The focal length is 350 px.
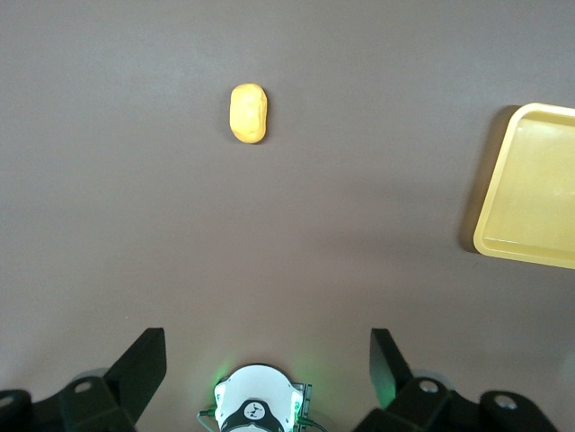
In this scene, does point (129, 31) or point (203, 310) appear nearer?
point (129, 31)

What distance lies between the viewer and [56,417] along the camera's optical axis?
3.88 inches

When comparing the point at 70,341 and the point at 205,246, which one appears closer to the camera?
the point at 205,246

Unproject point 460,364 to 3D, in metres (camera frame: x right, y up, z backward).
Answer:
(0.345, -0.293, -0.699)

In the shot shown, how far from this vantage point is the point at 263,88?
0.581 m

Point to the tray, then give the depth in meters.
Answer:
(490, 203), 0.595 meters

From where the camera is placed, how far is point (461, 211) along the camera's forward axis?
617 millimetres

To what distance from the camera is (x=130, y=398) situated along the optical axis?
119 mm

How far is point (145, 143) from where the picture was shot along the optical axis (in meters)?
0.613

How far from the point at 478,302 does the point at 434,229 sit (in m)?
0.176

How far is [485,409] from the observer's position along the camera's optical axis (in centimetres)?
9.5

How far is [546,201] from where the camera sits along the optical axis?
0.606 metres

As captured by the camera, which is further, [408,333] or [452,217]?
[408,333]

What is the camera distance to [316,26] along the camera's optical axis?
55.1 centimetres

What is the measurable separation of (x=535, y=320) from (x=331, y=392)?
430mm

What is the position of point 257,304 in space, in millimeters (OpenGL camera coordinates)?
(-65, -167, -687)

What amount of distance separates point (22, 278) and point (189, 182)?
40.8cm

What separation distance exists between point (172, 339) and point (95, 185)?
1.117 ft
